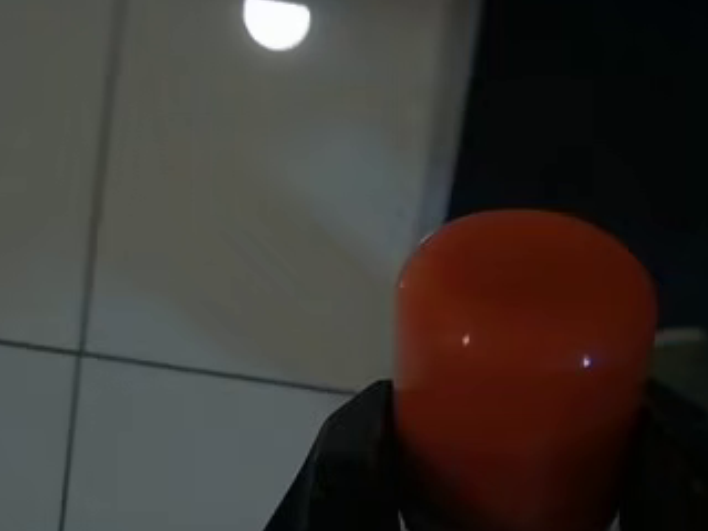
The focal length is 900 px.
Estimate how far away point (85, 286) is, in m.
0.631
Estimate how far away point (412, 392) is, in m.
0.088
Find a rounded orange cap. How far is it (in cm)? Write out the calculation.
Pixel: (527, 313)
Edges: (397, 351), (640, 400)
Span in the image = sqrt((640 - 397)**2 + (400 - 351)**2) = 248 px
True span ~ 2.4 cm
Distance = focal length * true span / span in the image = 900 * 2.4 / 248 = 8.7 cm
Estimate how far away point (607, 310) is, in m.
0.084
